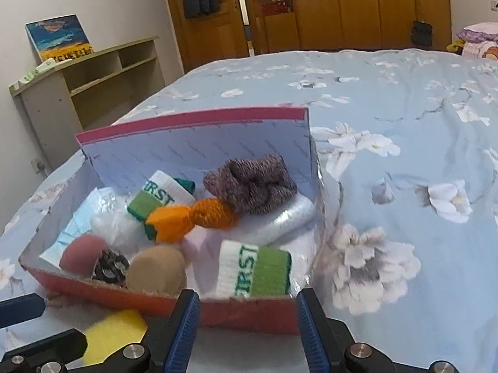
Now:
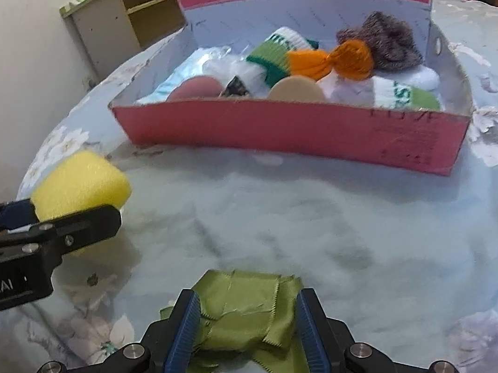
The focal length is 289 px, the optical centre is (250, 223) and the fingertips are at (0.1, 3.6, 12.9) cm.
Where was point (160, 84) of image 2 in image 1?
[62, 230]
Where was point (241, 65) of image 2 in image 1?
[123, 218]
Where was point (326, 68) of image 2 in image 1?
[189, 225]
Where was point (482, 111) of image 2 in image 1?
[363, 238]
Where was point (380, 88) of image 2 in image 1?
[225, 258]
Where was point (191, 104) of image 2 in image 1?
[70, 282]
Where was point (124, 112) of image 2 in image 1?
[30, 271]
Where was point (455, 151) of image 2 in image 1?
[299, 320]
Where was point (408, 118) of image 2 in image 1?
[239, 304]
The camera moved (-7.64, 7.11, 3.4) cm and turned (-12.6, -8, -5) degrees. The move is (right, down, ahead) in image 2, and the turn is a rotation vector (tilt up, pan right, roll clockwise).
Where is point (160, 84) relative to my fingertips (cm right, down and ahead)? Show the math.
In image 1: (62, 230)
Lens distortion: too large to triangulate
Estimated depth ≈ 25.8 cm
Right of the camera ≈ -9.1 cm
Down from the camera ≈ -14.1 cm
Offset = (right, down, depth) - fingertips = (-9.1, -14.1, 25.8) - (0.1, 3.6, 12.9) = (-9.2, -17.7, 12.9) cm
If I closed now, would that point be between the fingertips? no
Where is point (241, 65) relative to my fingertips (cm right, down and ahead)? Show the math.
In image 1: (123, 218)
Lens distortion: too large to triangulate
Estimated depth ≈ 23.3 cm
Right of the camera ≈ -0.7 cm
Down from the camera ≈ -14.2 cm
Offset = (right, down, depth) - fingertips = (-0.7, -14.2, 23.3) - (0.1, 3.6, 12.9) = (-0.8, -17.8, 10.4) cm
If I closed now, would that point be between the fingertips? no
